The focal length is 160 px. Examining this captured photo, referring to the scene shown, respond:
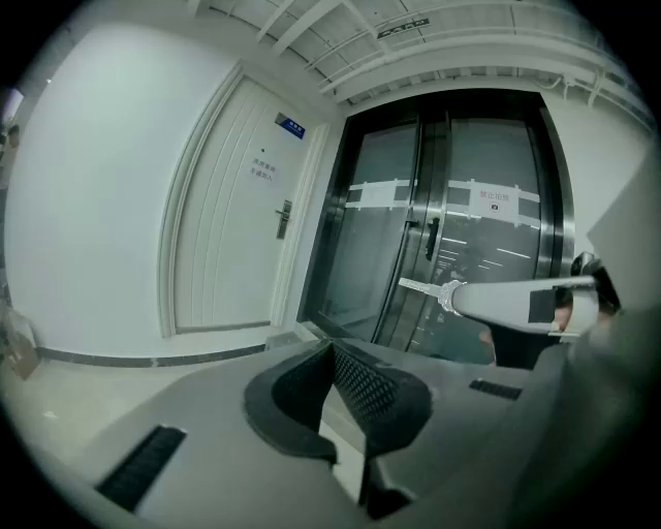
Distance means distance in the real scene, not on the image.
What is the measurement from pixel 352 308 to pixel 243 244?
40.64 inches

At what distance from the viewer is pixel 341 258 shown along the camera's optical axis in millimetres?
1458

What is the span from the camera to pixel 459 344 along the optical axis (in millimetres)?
722

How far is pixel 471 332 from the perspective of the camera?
0.687 meters

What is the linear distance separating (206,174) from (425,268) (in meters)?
1.579

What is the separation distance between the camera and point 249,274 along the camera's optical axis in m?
1.172

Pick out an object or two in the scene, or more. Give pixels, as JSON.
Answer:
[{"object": "thin silver key", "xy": [422, 285]}]

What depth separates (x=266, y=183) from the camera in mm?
1103

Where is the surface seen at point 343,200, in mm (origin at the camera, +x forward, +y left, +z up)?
(1505, -119, 630)

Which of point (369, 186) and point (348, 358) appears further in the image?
point (369, 186)

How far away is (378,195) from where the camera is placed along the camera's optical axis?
4.098 feet

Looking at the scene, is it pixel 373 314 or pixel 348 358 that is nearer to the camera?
pixel 348 358

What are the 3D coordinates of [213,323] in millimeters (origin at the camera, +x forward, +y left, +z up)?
(1022, 940, -483)

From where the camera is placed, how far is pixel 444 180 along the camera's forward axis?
2.850 feet

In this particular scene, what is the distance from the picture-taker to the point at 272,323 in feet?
4.573

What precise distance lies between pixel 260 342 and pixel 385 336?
1160 millimetres

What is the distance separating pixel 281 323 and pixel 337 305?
580 millimetres

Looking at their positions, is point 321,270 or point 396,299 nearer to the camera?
point 396,299
